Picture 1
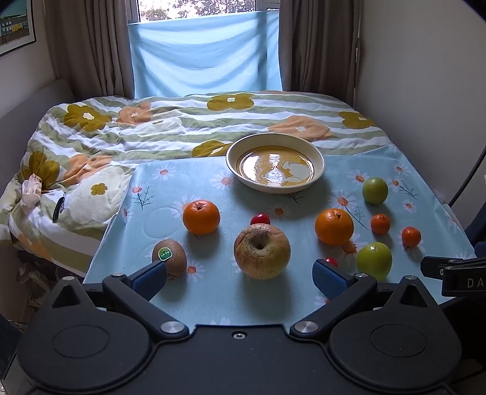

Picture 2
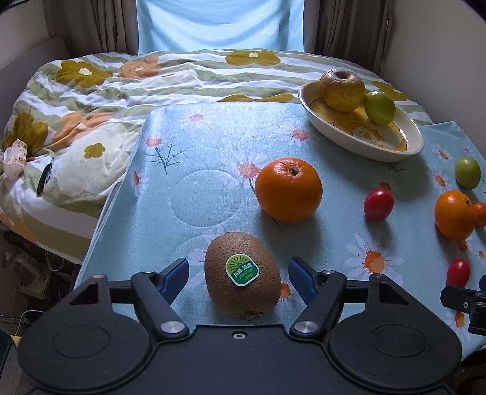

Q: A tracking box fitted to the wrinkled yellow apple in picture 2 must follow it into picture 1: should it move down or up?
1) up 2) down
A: 2
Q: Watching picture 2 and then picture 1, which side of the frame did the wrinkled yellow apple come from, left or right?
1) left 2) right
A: 2
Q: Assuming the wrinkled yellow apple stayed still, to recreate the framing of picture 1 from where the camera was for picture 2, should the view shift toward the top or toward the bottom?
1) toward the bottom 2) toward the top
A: 2
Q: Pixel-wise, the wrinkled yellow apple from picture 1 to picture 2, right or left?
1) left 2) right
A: 2
